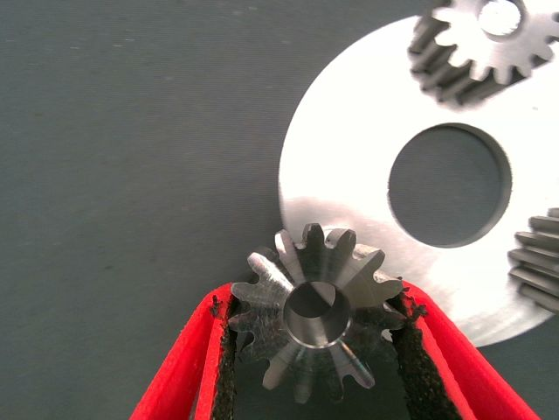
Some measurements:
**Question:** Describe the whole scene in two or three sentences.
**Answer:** A gripper with red fingers and dark, worn-looking pads holds a metal gear near the bottom of the view. Beyond it, a round silver plate with a hole in its center lies on a dark gray surface. Two more metal gears are partly visible at the top right and right edge.

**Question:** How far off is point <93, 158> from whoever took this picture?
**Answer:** Roughly 146 millimeters

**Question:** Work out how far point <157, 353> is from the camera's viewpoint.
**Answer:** Roughly 152 millimeters

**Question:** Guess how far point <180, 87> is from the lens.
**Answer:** Roughly 142 millimeters

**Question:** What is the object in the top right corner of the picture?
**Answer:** It is a metal gear with a hole in its center.

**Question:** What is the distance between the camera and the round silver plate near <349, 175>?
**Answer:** Roughly 134 millimeters

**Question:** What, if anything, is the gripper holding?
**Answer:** The gripper is holding a silver metal gear between its two fingers.

